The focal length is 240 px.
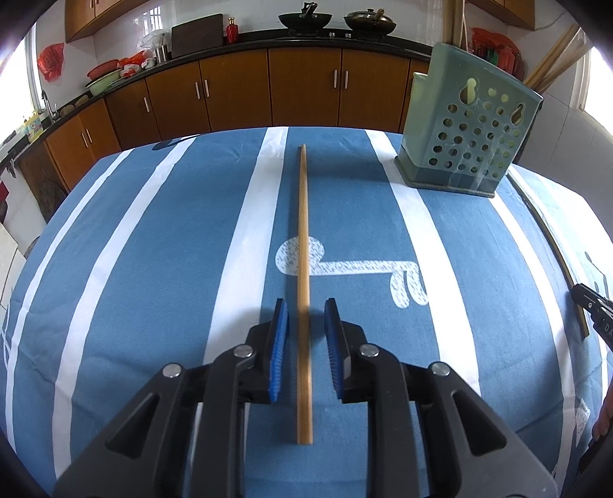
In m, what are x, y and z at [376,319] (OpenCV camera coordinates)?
(0.041, 0.040, 0.128)

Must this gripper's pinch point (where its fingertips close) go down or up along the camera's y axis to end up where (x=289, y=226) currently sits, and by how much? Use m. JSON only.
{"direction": "up", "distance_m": 0.052}

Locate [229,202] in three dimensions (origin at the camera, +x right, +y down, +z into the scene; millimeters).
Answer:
(-65, -41, 192)

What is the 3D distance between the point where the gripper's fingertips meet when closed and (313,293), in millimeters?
14

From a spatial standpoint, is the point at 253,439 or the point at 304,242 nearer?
the point at 253,439

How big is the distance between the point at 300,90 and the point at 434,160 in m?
1.187

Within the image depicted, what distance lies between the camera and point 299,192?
19.8 centimetres

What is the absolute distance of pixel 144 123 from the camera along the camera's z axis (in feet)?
3.642

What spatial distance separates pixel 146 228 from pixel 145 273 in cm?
5.2

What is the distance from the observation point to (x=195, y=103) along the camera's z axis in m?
1.072

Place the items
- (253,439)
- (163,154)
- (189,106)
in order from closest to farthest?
(253,439) → (163,154) → (189,106)

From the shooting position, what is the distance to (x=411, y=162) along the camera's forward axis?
204 millimetres

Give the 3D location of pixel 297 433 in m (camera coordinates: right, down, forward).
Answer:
(-0.004, 0.087, 0.087)

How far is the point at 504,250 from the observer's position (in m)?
0.161

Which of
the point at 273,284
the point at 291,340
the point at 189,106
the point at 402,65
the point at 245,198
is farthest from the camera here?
the point at 189,106

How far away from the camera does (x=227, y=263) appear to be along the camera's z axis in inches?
6.00

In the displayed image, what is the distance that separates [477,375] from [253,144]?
1.018 feet

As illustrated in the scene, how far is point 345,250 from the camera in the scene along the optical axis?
16.0 cm

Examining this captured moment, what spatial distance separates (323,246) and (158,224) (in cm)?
14.4

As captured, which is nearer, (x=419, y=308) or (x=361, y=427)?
(x=361, y=427)

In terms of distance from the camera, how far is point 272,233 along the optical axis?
170mm

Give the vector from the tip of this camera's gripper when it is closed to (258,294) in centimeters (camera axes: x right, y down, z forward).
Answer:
(-2.9, -0.8, 0.8)

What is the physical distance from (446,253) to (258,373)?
0.159 m

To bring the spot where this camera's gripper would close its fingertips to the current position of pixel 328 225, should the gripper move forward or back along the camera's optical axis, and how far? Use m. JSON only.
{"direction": "forward", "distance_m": 0.045}

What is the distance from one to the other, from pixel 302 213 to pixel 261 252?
45 millimetres

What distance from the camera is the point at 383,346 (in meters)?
0.118

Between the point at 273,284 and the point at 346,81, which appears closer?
the point at 273,284
